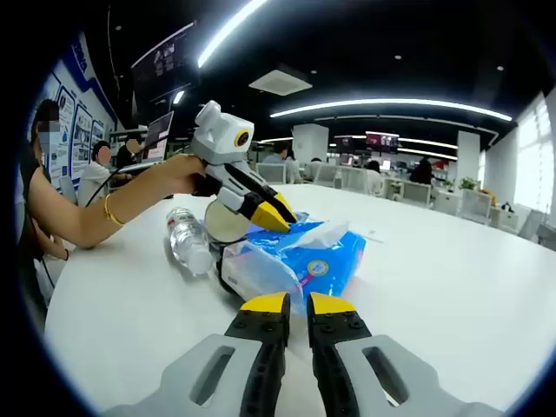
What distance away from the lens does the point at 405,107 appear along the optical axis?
3.210 metres

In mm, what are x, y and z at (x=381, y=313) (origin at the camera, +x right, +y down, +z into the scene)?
(98, 112, 162)

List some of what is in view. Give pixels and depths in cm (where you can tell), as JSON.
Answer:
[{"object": "tissue pack", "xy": [295, 261], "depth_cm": 16.6}, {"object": "clear water bottle", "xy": [188, 243]}, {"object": "round lidded tub", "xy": [228, 221], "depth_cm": 26.7}]

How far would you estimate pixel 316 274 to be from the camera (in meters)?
0.159

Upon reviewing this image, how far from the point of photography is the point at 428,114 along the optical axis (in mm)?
3092

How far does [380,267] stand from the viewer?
10.19 inches

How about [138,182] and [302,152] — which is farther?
[302,152]

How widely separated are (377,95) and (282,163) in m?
2.607

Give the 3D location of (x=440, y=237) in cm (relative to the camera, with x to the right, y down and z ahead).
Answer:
(40.9, 7.4, 38.4)

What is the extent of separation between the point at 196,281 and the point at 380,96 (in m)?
4.347

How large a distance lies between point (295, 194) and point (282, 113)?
168.81 inches

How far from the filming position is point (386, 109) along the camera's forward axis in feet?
11.965

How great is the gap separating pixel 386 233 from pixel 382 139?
3.102m

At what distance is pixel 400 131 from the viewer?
4.222 meters

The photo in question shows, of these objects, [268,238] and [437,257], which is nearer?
[268,238]

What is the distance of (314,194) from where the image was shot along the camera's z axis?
0.892m

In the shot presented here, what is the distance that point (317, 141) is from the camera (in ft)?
14.726

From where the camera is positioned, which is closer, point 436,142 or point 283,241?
point 283,241
